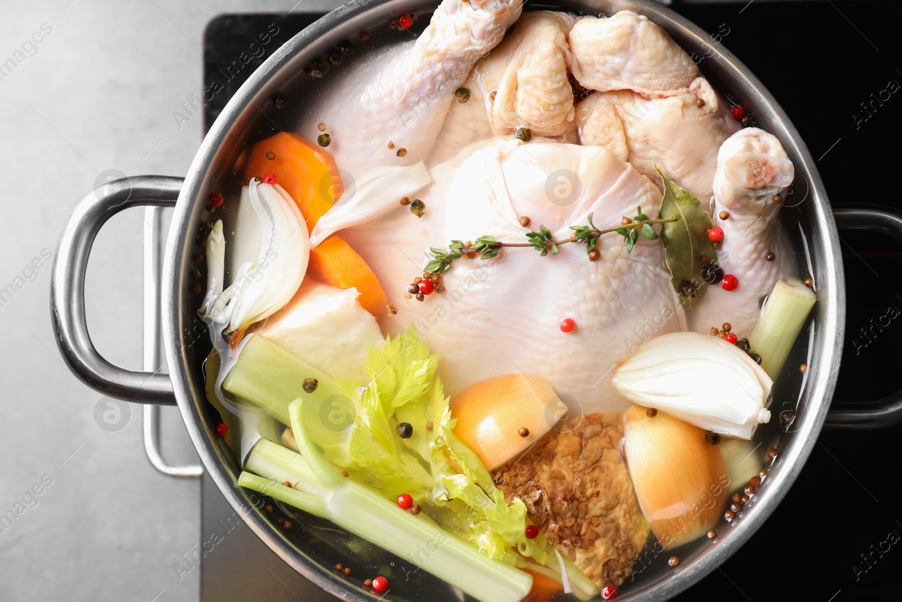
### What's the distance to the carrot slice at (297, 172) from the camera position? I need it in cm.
34.2

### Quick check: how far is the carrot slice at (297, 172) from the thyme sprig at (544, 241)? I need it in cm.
10.6

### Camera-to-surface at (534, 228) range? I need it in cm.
32.1

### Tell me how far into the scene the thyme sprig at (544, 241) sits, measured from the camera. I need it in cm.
31.1

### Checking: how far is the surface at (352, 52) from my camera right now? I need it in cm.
34.4

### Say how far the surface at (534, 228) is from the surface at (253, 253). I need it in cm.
11.3

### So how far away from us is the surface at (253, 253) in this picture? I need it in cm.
33.9

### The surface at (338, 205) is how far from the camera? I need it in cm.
34.0

